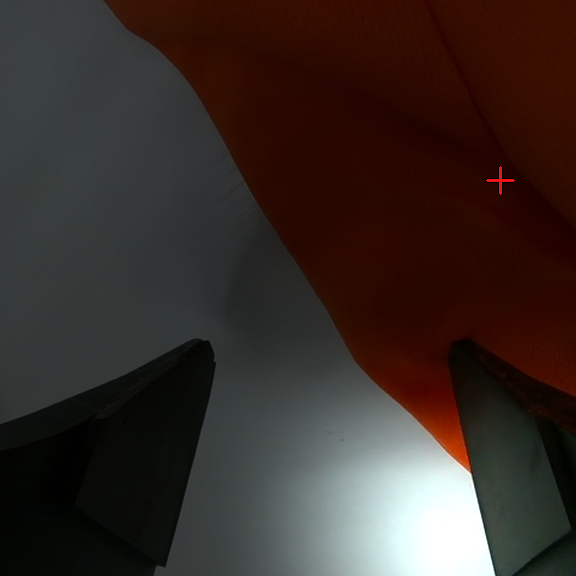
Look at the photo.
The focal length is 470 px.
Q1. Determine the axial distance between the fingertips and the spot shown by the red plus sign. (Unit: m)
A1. 0.014m.

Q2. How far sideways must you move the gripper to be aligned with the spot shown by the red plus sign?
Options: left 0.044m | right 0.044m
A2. right 0.044m

